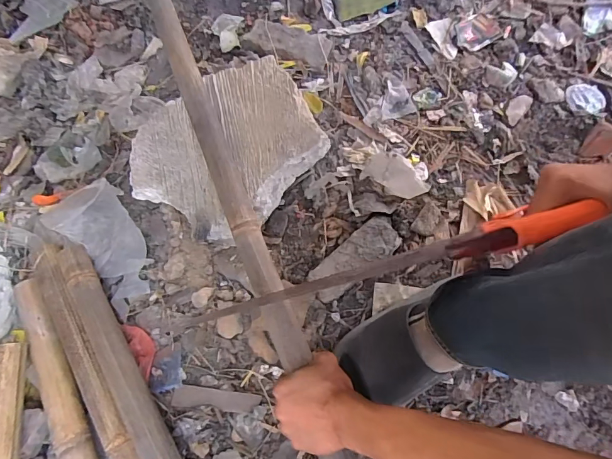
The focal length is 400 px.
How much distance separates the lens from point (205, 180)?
60.7cm

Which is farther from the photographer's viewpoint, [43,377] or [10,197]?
[10,197]

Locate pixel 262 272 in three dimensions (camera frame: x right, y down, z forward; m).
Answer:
(-0.058, 0.057, 0.529)

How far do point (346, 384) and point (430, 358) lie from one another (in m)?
0.12

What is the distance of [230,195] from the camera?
0.55m

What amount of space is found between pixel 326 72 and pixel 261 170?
0.26 meters

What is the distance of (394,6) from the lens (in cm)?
78.9

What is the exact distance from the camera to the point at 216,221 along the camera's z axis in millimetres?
587

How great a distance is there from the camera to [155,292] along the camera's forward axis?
2.102 feet

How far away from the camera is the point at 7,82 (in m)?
0.71

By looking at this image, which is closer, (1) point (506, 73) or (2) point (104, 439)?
(2) point (104, 439)

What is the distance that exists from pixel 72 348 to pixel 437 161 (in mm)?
639

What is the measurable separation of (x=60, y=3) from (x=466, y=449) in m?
0.98

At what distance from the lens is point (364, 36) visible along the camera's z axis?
76.2cm

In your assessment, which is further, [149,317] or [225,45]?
[225,45]

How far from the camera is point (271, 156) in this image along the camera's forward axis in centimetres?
60.2

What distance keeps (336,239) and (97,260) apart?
382 mm

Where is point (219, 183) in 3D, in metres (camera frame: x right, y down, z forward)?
(-0.119, -0.064, 0.550)

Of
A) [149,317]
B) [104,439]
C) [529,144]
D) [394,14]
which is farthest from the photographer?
[394,14]

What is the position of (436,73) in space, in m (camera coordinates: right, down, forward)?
(0.242, -0.290, 0.736)

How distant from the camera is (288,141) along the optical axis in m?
0.60

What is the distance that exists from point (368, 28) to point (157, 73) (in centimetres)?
41.1

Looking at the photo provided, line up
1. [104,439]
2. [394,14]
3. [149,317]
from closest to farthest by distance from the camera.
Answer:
[104,439] < [149,317] < [394,14]
